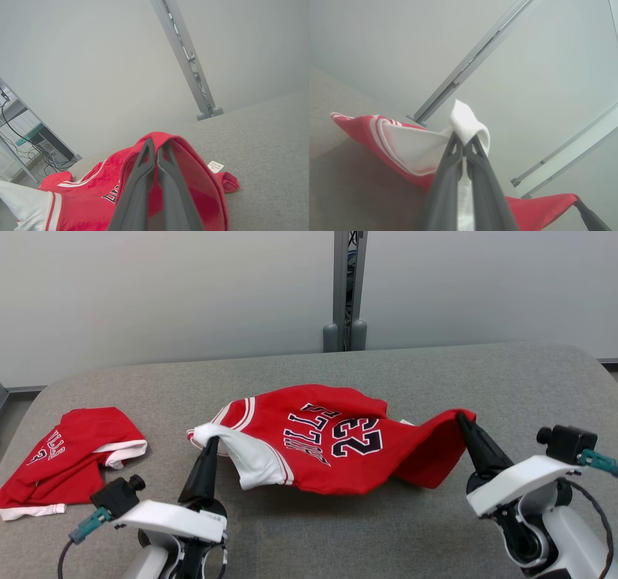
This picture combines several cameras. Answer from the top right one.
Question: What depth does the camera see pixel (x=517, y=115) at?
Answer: Around 92.4 cm

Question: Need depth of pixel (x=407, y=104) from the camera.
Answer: Around 70.4 cm

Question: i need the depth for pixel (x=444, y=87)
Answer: Around 70.7 cm

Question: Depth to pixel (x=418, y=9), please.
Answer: Around 51.7 cm

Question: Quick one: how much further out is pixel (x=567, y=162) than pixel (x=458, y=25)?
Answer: Around 58.4 cm

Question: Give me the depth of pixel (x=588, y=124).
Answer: Around 115.1 cm

